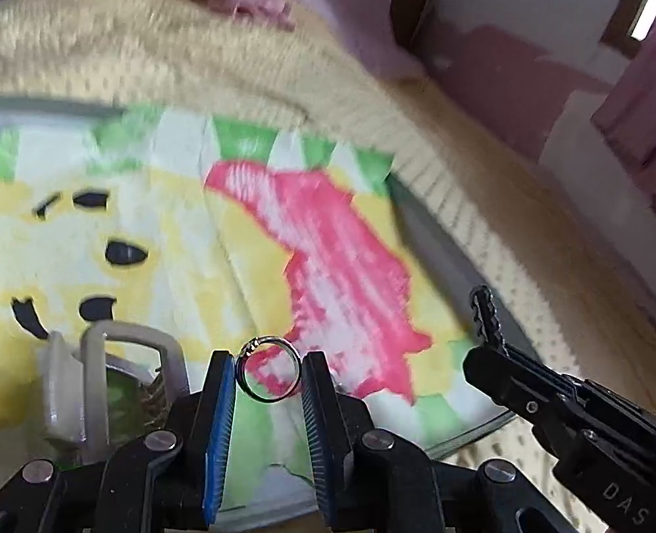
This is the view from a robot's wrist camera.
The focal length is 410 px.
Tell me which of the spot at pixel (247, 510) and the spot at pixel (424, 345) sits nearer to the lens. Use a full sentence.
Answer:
Between the spot at pixel (247, 510) and the spot at pixel (424, 345), the lens is nearest to the spot at pixel (247, 510).
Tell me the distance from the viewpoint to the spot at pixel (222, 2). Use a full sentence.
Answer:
The estimated depth of the spot at pixel (222, 2) from the camera is 30.7 inches.
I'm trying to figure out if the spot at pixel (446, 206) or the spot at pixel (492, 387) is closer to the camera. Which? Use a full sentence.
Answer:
Comparing how far the spot at pixel (446, 206) and the spot at pixel (492, 387) are from the camera, the nearer is the spot at pixel (492, 387).
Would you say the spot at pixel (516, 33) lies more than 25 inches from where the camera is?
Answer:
Yep.
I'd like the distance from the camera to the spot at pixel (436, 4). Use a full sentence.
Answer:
The spot at pixel (436, 4) has a depth from the camera of 57.6 inches.
